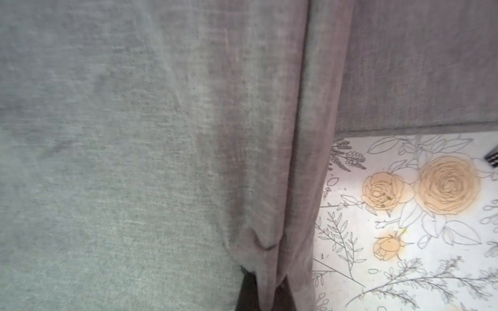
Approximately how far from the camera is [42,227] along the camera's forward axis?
10.3 centimetres

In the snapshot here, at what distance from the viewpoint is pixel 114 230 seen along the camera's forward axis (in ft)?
0.319

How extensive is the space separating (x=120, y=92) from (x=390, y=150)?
157 millimetres

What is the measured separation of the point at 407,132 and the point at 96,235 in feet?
0.580

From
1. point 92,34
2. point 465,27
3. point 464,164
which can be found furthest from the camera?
point 464,164

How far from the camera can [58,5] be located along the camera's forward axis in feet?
0.282

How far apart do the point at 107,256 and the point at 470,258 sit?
221 millimetres

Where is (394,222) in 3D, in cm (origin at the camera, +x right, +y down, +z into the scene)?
(10.4, 4.4, 14.9)

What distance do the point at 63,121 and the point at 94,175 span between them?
0.023 meters

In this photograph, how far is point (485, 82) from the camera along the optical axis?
11.8 centimetres

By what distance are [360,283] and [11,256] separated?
20.5 centimetres

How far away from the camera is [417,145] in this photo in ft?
0.459

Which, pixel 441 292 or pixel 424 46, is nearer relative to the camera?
pixel 424 46

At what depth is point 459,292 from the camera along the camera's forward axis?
0.144 meters

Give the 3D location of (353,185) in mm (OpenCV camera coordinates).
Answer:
(75, 20, 152)

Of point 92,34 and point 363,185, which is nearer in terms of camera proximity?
point 92,34

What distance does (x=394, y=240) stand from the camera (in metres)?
0.150

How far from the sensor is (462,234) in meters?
0.140

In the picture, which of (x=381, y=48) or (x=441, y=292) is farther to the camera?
(x=441, y=292)

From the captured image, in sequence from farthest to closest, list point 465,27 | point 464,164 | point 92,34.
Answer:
point 464,164, point 465,27, point 92,34

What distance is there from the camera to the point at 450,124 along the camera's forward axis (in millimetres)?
129

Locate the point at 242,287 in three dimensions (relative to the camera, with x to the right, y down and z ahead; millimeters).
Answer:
(-2, 47, 84)
